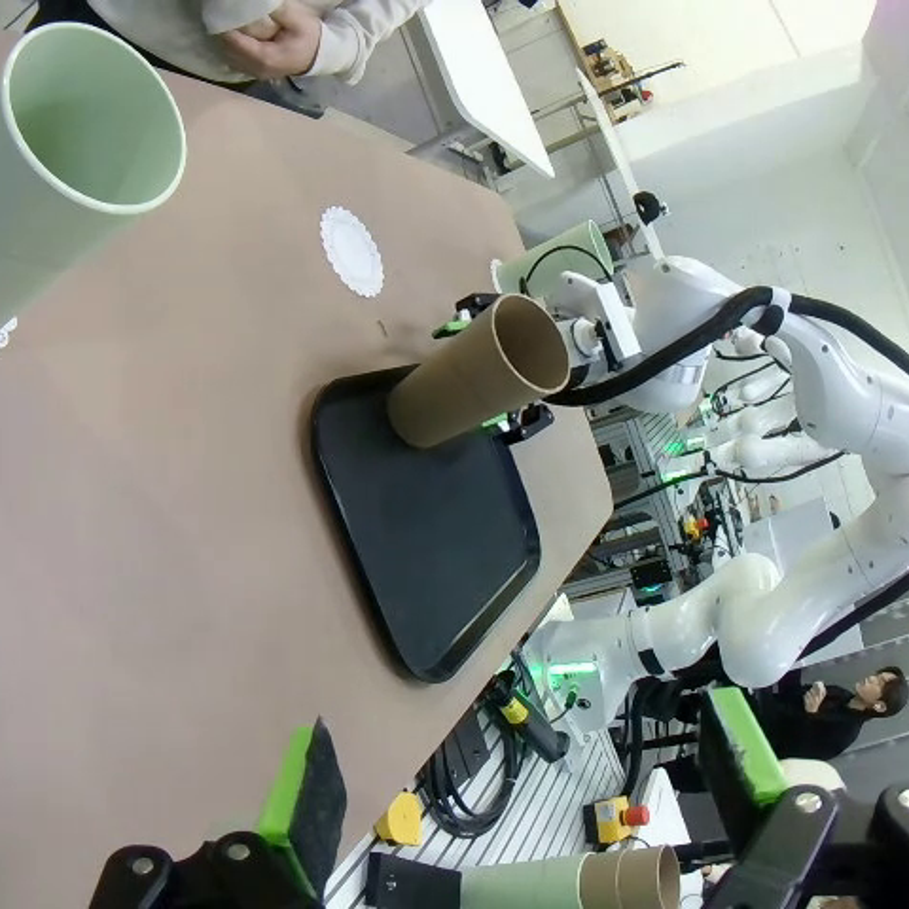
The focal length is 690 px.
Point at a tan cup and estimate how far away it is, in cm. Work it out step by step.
Pixel: (504, 341)
Edge pixels: (389, 413), (557, 329)
Size in pixels = sqrt((557 - 389)^2 + (413 - 329)^2) = 188 px
Actual size ≈ 16.8 cm
Distance from the camera = focal length * actual size / size in pixels = 690 * 16.8 / 188 = 61.7 cm
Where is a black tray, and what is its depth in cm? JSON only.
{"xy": [438, 521], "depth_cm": 64.1}
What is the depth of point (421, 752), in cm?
50.5
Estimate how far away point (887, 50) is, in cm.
323.0
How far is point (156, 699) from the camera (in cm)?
31.3
